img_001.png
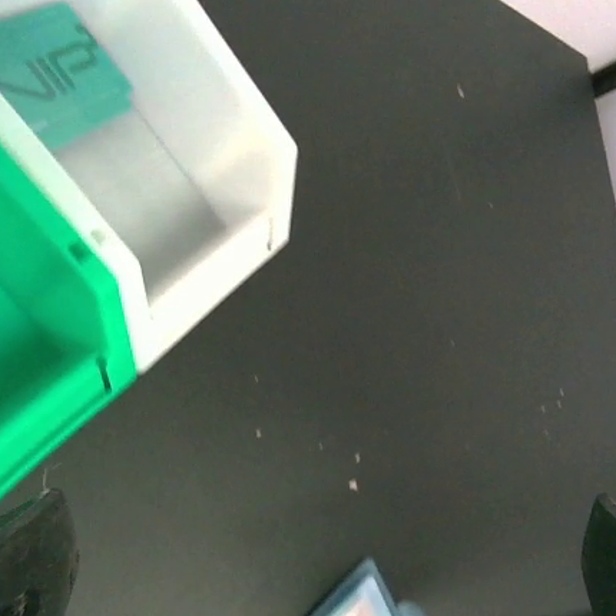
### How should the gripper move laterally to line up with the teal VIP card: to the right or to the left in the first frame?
left

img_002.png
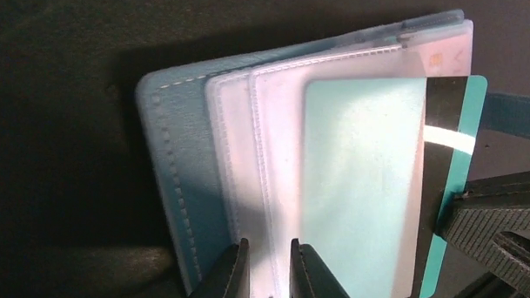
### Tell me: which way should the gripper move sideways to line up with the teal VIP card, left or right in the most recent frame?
right

